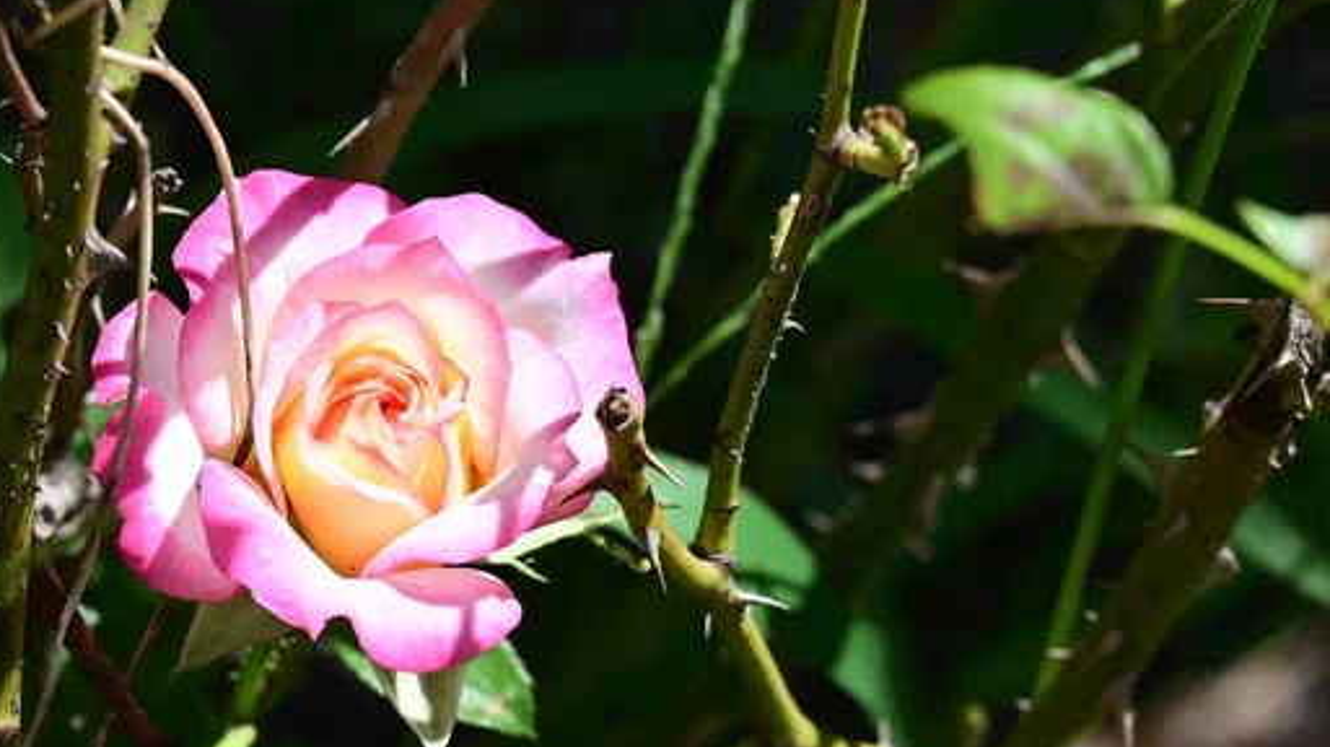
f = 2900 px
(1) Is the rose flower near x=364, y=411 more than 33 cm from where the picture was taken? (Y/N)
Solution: Y.
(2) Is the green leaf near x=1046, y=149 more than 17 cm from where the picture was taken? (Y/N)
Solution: Y.
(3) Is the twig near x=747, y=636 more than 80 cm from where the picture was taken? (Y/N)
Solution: N.
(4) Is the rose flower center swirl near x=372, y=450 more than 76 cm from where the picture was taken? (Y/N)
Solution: N.
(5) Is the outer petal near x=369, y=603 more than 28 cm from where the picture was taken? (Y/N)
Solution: Y.
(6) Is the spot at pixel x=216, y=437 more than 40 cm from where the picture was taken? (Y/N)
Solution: Y.
